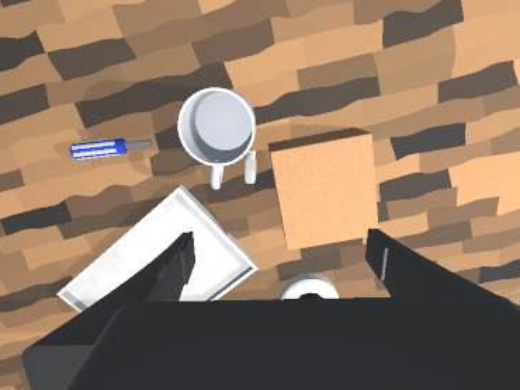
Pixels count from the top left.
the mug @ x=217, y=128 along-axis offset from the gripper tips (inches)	12
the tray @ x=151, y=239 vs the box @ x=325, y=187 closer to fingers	box
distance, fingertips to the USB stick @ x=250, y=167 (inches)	11
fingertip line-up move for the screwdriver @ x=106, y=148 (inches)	left: 8, up: 0
